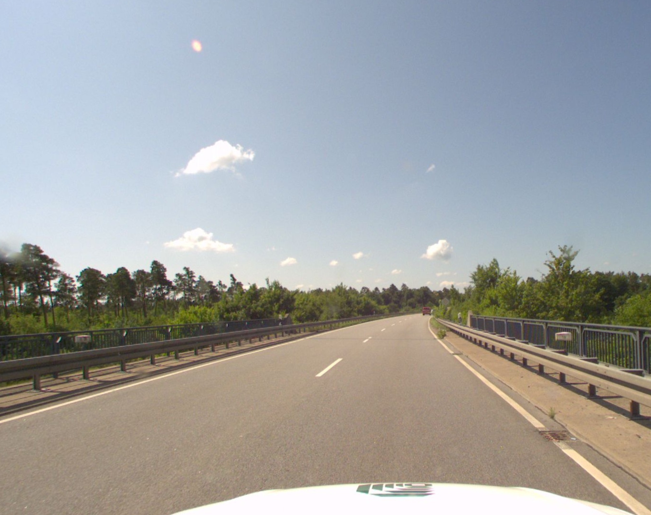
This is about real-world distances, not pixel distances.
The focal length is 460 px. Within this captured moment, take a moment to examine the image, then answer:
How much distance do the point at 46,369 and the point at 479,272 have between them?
4093 cm

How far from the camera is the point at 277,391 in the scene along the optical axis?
8904mm

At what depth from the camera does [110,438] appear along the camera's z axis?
230 inches

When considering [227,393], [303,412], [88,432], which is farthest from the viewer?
[227,393]

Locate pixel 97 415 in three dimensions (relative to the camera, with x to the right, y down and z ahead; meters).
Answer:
(-3.33, 2.34, 7.21)

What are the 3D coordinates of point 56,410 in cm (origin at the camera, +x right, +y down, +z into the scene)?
(-414, 239, 769)

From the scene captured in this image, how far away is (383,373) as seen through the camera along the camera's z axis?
10.9m

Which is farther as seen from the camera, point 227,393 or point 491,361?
point 491,361

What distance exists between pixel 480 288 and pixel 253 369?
35.5m

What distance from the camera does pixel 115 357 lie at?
11.1 metres

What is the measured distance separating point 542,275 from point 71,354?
28.1 meters

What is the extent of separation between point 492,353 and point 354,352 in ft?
16.4

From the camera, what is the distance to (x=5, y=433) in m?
6.33

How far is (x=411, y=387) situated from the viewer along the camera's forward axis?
8.89 m

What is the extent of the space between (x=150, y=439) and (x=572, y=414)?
17.9 ft

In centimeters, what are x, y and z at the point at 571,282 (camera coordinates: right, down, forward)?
(1666, 162, 2934)

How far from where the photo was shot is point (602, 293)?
2949 centimetres

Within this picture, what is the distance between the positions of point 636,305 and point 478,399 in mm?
60918

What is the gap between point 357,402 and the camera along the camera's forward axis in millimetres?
7481

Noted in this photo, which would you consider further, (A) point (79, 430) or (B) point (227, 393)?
(B) point (227, 393)

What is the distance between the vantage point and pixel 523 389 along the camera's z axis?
771 centimetres

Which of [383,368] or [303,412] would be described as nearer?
[303,412]

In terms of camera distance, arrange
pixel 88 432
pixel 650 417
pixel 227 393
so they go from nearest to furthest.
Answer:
pixel 650 417 < pixel 88 432 < pixel 227 393
